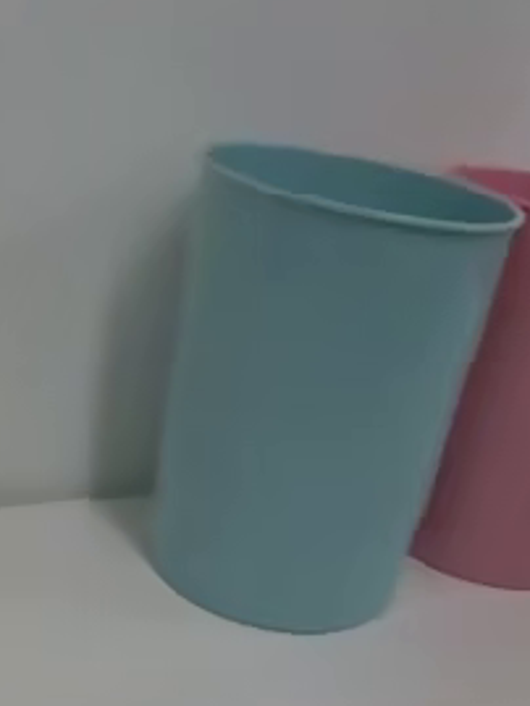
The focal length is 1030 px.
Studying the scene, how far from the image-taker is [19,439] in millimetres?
596

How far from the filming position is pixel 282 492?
51.6 centimetres

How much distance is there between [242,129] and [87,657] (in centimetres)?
29.7

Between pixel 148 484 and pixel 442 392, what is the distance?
0.723 feet

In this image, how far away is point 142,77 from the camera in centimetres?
55.5

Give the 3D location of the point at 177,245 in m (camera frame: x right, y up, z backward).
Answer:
(-0.050, 0.059, -0.599)

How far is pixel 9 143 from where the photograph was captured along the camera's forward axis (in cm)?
53.3

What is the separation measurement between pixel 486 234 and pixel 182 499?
8.05 inches

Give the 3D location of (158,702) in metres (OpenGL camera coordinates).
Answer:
(-0.049, -0.160, -0.456)

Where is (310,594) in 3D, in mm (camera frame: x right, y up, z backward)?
(24, -127, -532)

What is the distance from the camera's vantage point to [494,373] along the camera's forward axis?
60.3cm

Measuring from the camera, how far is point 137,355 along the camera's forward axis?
2.008 feet

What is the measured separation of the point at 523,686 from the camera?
0.524 metres

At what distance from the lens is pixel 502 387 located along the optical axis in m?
0.604

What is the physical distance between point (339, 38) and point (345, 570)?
29.0cm

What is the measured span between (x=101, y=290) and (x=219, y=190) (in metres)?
0.112

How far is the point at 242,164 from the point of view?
0.573 meters

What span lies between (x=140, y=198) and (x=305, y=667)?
0.873 ft
